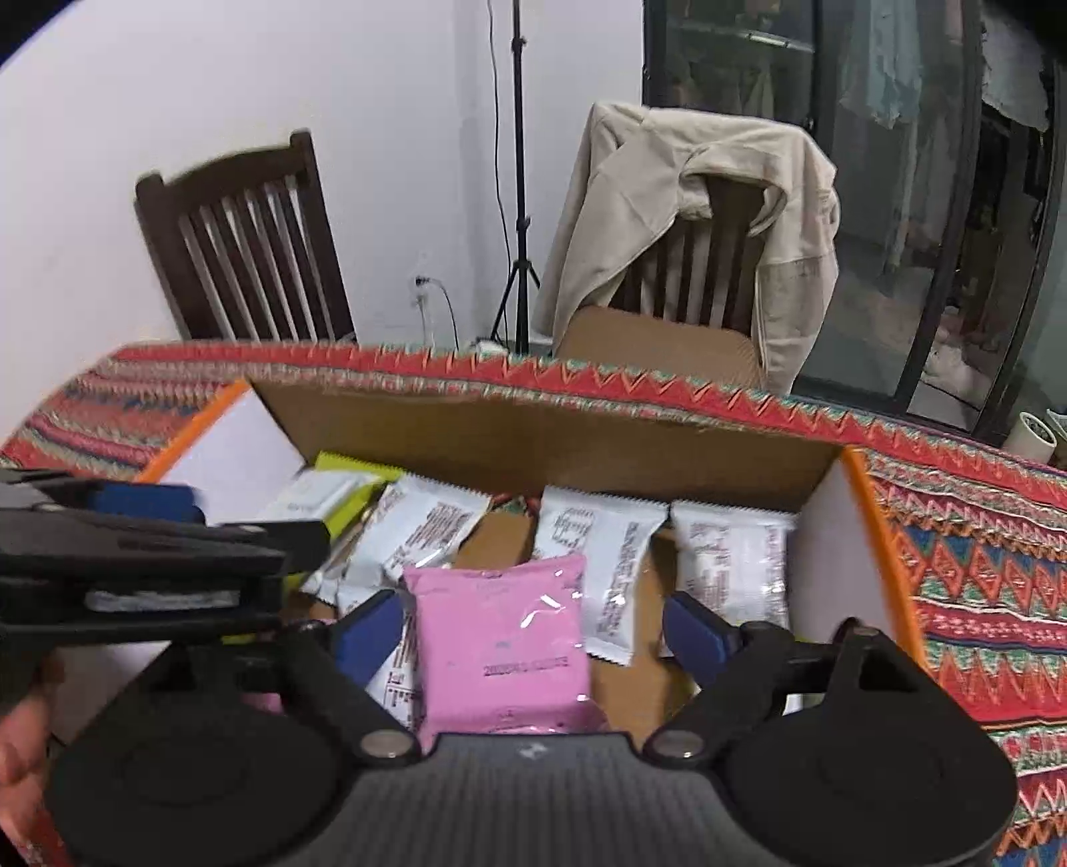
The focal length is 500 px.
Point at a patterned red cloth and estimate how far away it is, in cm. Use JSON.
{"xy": [127, 413], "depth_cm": 36.9}
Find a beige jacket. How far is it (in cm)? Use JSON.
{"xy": [642, 164], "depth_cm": 77.8}
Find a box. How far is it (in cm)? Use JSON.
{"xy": [494, 447], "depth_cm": 24.7}
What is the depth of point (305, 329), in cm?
87.3
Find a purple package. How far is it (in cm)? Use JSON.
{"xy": [501, 657], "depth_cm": 17.0}
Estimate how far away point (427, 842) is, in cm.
3.9
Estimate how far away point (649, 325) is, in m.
0.940
